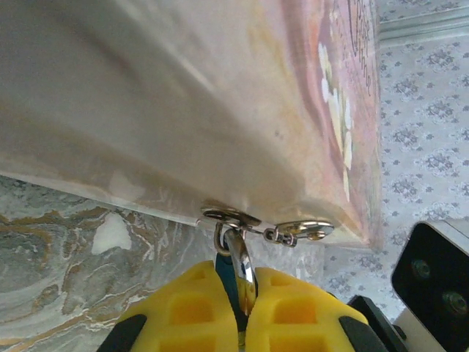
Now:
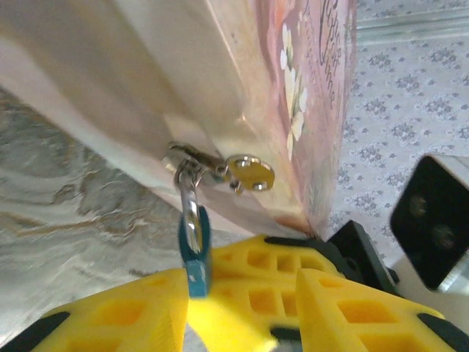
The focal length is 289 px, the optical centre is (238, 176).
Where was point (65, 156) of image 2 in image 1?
[43, 257]
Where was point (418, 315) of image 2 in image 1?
on the gripper
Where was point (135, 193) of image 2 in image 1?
[127, 271]
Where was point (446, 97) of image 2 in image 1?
[446, 100]
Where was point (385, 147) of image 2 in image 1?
[387, 154]
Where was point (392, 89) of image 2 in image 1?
[390, 95]
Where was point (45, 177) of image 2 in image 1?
[20, 287]
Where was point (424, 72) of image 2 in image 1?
[422, 76]
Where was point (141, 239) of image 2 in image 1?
hidden
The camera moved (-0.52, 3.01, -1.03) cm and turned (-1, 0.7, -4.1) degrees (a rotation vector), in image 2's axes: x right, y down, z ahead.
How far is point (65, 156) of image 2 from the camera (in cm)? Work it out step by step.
Match in image 1: (43, 257)
Lens distortion: small
Without the rotation = (43, 257) rotated by (1, -0.7, 4.1) degrees = (34, 238)
Parallax in y = 238 - 156 = 82 px
Pixels from centre = 238 - 176 = 62 px
Depth = (focal length × move down - pixels from centre × move ahead) / parallax = (289 × 3.01 - 62 × (-1.03)) / 82 = (869.89 - (-63.86)) / 82 = 933.75 / 82 = 11.4 cm
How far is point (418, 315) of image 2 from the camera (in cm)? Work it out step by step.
Match in image 1: it moves with the camera, so can't triangulate
Estimated depth ≈ 6.2 cm
